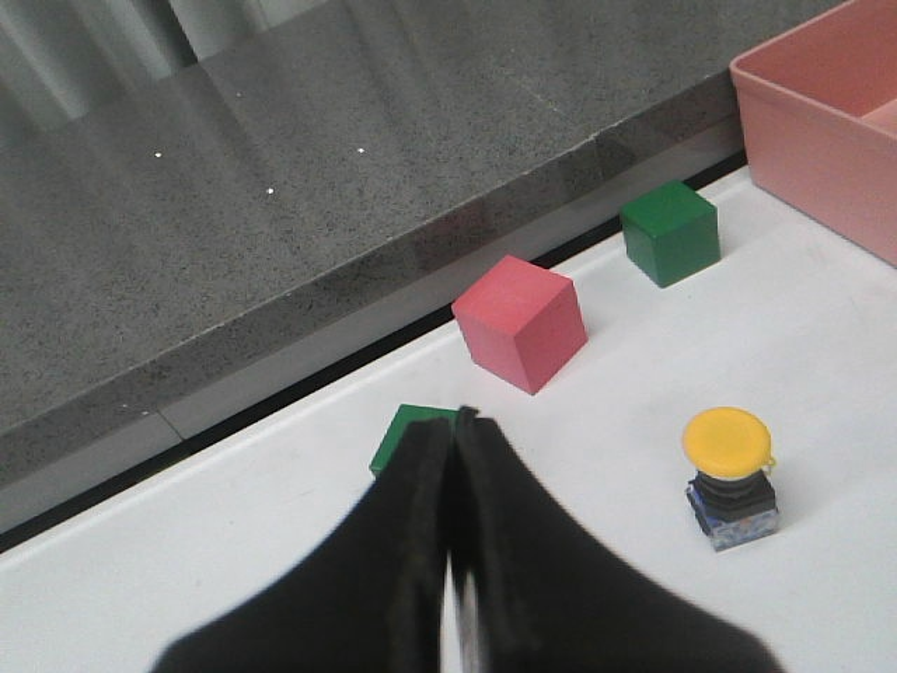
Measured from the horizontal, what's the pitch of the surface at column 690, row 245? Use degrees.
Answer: 90°
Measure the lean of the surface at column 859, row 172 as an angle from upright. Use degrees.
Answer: 6°
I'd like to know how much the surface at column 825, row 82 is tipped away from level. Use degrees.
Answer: 90°
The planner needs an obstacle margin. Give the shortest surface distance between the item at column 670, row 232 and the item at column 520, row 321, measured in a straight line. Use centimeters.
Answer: 6.4 centimetres
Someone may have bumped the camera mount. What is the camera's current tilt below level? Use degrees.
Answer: 42°
